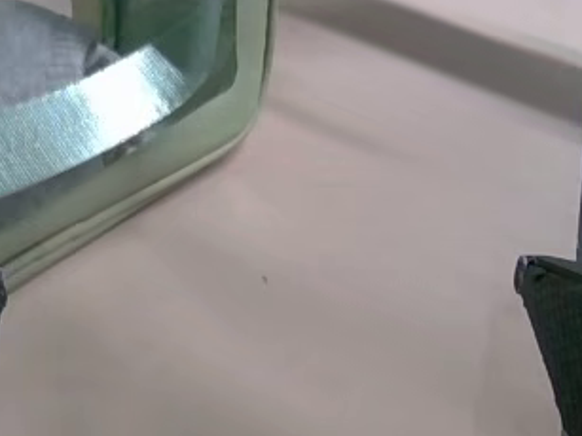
From the lens, the point at 146,385 is about two hundred twenty-two millimetres away.
From the camera's viewpoint, the closer of the point at 414,177 and the point at 308,42 is the point at 414,177.
The point at 554,50 appears at a camera distance of four hundred seventy-three millimetres.
Relative to the camera, the point at 209,188 sits at a depth of three hundred five millimetres.
